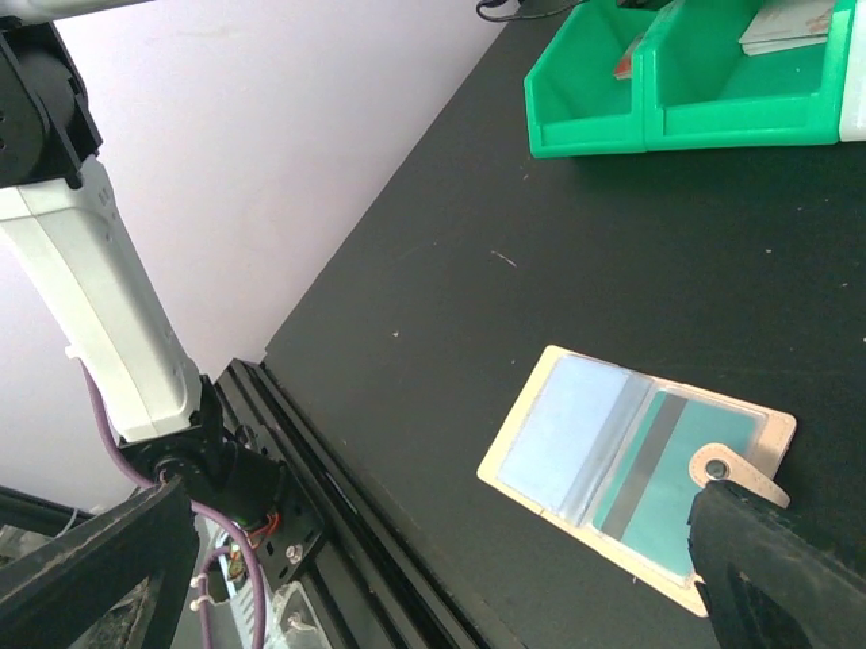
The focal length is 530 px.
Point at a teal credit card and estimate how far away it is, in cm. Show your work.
Location: (644, 506)
Opposite edges: (638, 552), (707, 404)
Size in pixels = sqrt((707 - 638)^2 + (552 - 404)^2) = 163 px
Real size ≈ 8.5 cm
Distance from the camera = focal length * real size / size in pixels = 530 * 8.5 / 163 = 27.6 cm
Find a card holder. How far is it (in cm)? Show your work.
Location: (609, 449)
Opposite edges: (590, 545), (689, 385)
Size in pixels = sqrt((689 - 590)^2 + (545 - 385)^2) = 188 px
Real size ≈ 10.3 cm
Distance from the camera = focal length * real size / size in pixels = 530 * 10.3 / 188 = 29.0 cm
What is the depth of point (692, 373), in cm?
30.0
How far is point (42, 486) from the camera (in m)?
0.685
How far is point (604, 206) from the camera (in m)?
0.425
